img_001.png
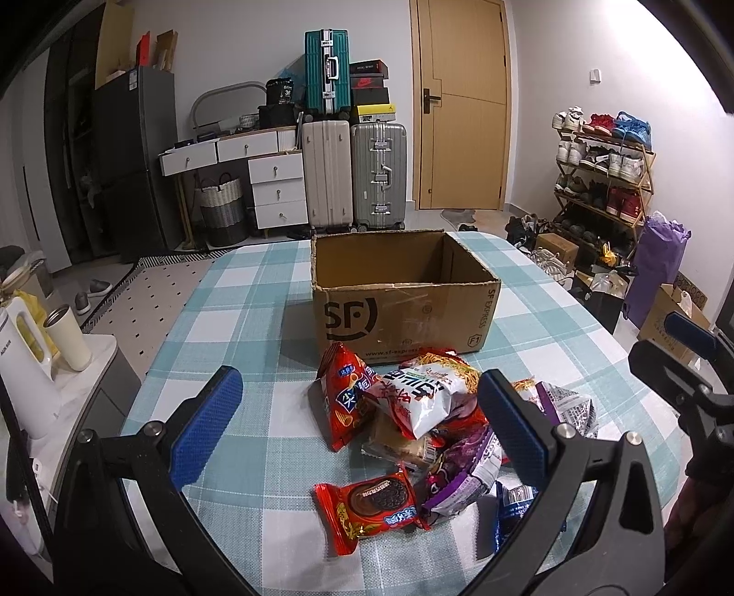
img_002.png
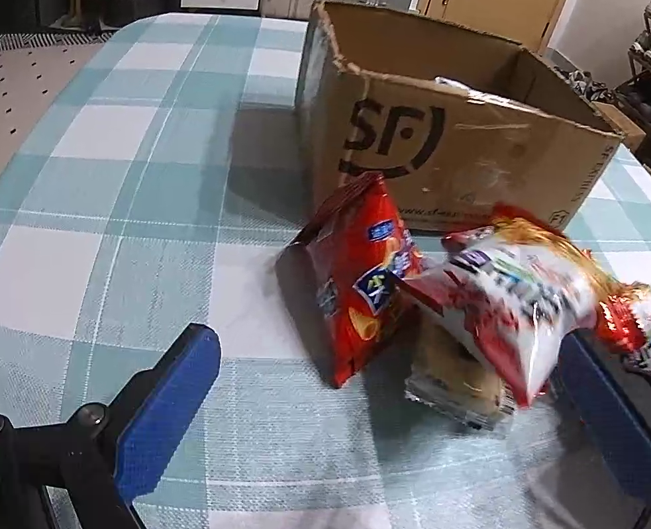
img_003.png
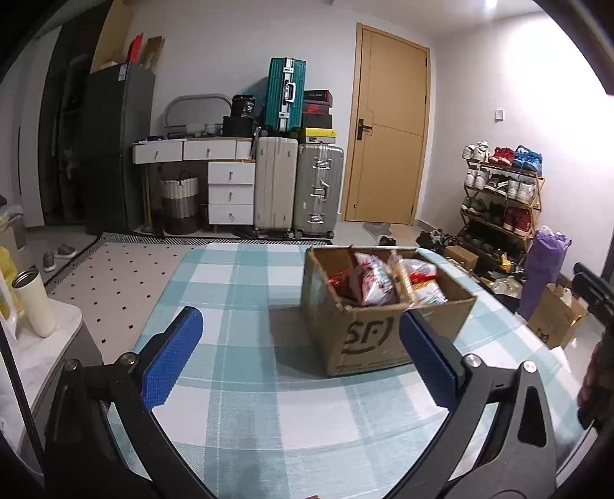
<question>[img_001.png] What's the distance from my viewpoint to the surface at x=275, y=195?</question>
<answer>234 centimetres.</answer>
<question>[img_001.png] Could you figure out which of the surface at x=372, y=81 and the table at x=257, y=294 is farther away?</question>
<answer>The surface at x=372, y=81.</answer>
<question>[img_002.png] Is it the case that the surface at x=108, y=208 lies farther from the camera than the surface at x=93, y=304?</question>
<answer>Yep.</answer>
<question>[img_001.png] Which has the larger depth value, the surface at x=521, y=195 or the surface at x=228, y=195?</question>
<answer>The surface at x=521, y=195.</answer>
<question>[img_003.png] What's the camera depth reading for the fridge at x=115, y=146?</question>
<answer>139 centimetres.</answer>
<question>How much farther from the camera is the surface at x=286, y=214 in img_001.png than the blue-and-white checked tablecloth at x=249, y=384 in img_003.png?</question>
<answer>218 centimetres.</answer>
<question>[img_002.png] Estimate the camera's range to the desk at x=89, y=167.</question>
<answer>31 centimetres.</answer>
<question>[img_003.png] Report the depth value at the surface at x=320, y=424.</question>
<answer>22 centimetres.</answer>
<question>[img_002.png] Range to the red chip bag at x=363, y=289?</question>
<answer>22 centimetres.</answer>
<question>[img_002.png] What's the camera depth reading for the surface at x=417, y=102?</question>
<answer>23 centimetres.</answer>
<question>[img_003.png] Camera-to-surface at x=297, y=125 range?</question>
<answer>219 centimetres.</answer>
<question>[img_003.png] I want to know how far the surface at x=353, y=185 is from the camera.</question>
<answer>302 centimetres.</answer>
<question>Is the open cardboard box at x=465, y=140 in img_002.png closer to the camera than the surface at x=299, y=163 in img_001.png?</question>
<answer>Yep.</answer>
